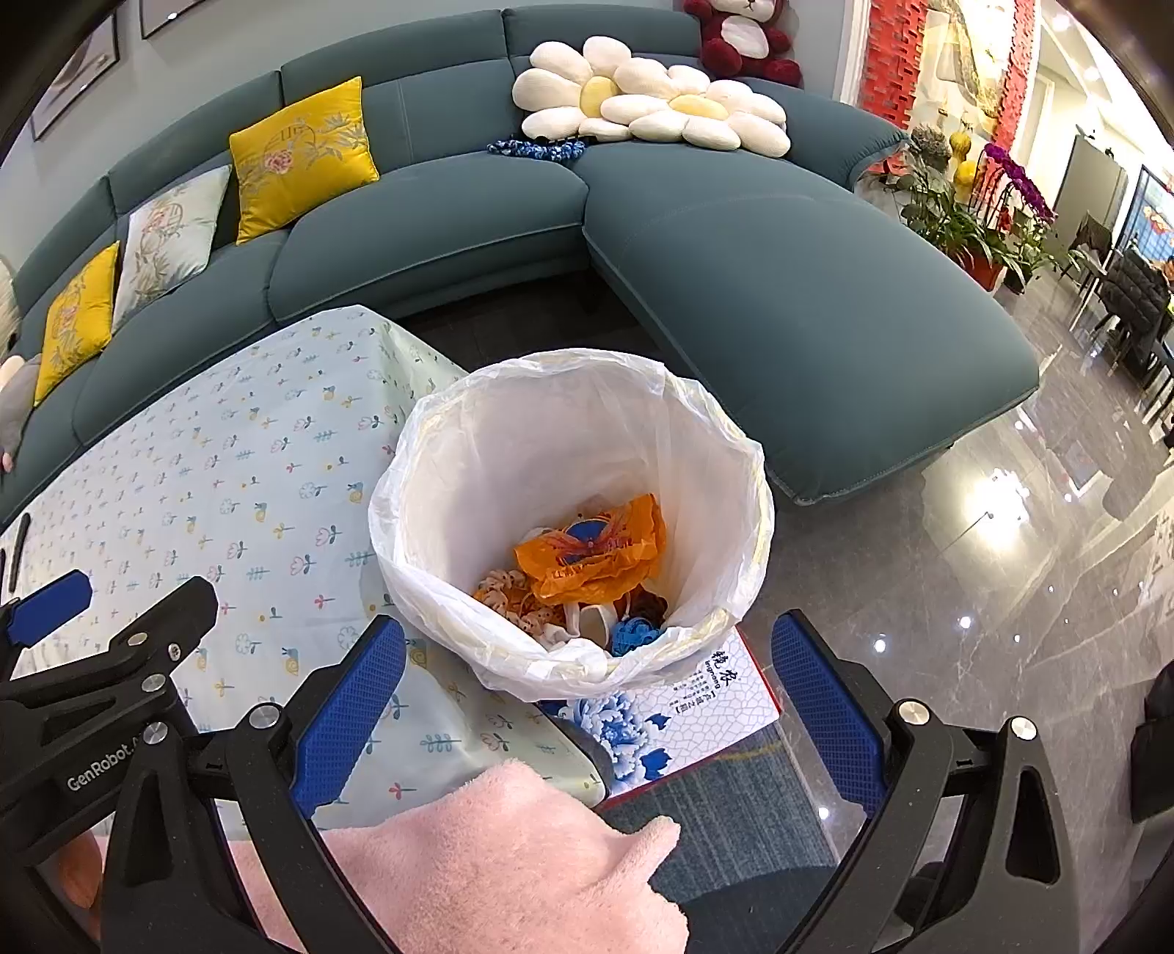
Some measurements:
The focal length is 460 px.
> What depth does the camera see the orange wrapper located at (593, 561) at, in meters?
approximately 0.421 meters
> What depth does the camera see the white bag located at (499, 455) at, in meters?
approximately 0.388 meters
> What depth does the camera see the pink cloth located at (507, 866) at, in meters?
approximately 0.143 meters
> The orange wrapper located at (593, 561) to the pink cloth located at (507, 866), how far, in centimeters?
approximately 29.6 centimeters
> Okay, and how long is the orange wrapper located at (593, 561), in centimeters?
approximately 13.1 centimeters
